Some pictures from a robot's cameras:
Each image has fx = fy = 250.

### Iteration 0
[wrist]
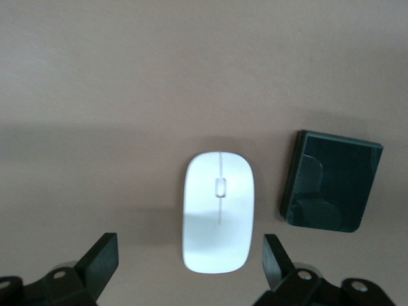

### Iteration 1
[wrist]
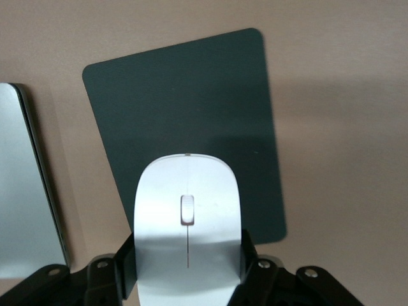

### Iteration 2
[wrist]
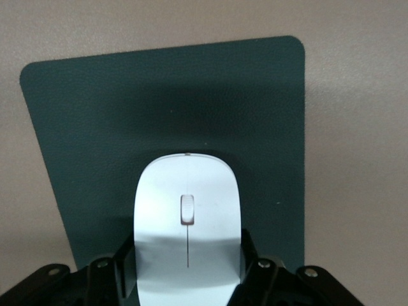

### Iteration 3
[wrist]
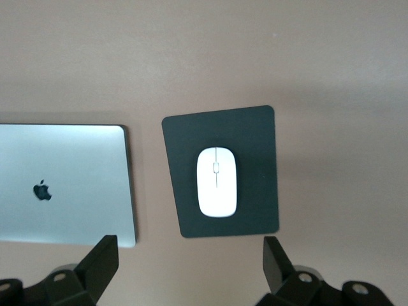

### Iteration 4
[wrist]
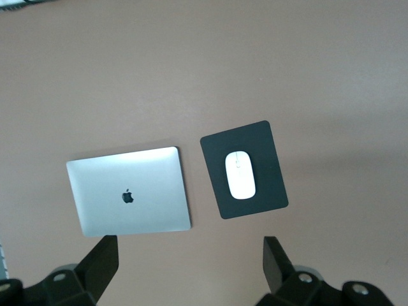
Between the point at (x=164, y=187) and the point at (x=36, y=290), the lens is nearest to the point at (x=36, y=290).
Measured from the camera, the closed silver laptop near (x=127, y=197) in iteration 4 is 0.63 metres away.
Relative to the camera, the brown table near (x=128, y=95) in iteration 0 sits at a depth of 0.20 metres.
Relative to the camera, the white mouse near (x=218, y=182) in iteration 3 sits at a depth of 0.37 metres.
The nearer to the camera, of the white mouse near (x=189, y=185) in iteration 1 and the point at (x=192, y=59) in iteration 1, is the white mouse near (x=189, y=185) in iteration 1.
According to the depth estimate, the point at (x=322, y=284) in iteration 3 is 0.10 metres from the camera.
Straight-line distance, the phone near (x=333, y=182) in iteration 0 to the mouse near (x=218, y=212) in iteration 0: 0.10 metres.
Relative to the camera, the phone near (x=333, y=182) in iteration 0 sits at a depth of 0.21 metres.
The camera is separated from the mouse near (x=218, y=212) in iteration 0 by 0.20 metres.
